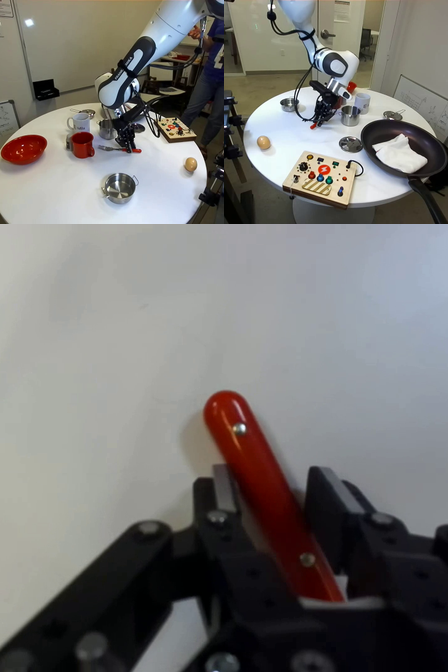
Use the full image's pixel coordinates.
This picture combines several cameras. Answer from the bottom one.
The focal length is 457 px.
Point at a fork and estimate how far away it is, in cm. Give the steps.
Pixel: (271, 499)
Opposite edges: (250, 512), (292, 490)
Apparent size = sqrt((292 - 250)^2 + (512 - 490)^2) = 47 px
Physical size ≈ 1.7 cm
Depth = focal length * physical size / apparent size = 457 * 1.7 / 47 = 16.5 cm
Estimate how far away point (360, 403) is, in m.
0.178
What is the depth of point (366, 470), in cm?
17.3
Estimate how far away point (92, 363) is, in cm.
18.1
